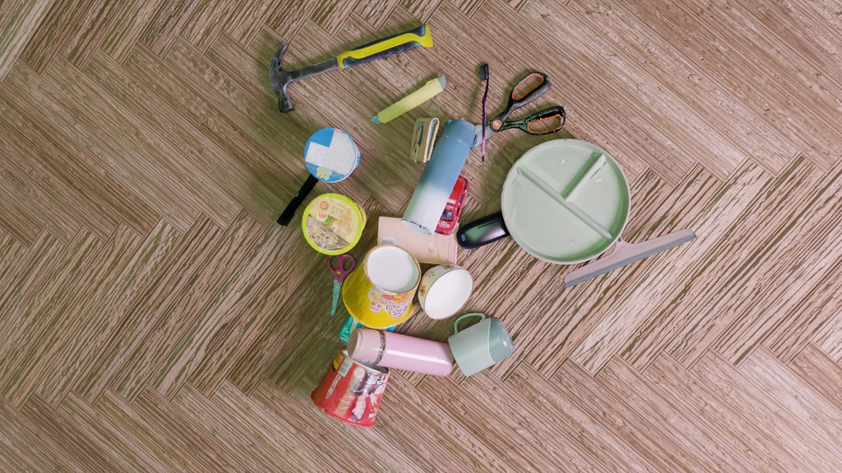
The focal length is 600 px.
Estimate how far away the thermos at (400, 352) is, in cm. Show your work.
Edges: (348, 341), (453, 362)
Physical size across the view ≈ 20.4 cm
Apparent size = √((453 - 348)² + (362 - 341)²) = 107 px
Distance from the camera = focal length × physical size / apparent size = 600 × 20.4 / 107 = 114.4 cm
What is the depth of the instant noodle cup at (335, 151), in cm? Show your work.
Edges: (303, 154), (360, 154)
Physical size across the view ≈ 10.6 cm
Apparent size = 360 - 303 = 57 px
Distance from the camera = focal length × physical size / apparent size = 600 × 10.6 / 57 = 111.6 cm
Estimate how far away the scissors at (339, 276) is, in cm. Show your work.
Edges: (330, 256), (334, 315)
Physical size across the view ≈ 12.0 cm
Apparent size = √((334 - 330)² + (315 - 256)²) = 59 px
Distance from the camera = focal length × physical size / apparent size = 600 × 12.0 / 59 = 122.0 cm
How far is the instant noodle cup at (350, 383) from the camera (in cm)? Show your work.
Edges: (310, 394), (375, 422)
Physical size across the view ≈ 13.7 cm
Apparent size = √((375 - 310)² + (422 - 394)²) = 71 px
Distance from the camera = focal length × physical size / apparent size = 600 × 13.7 / 71 = 115.8 cm
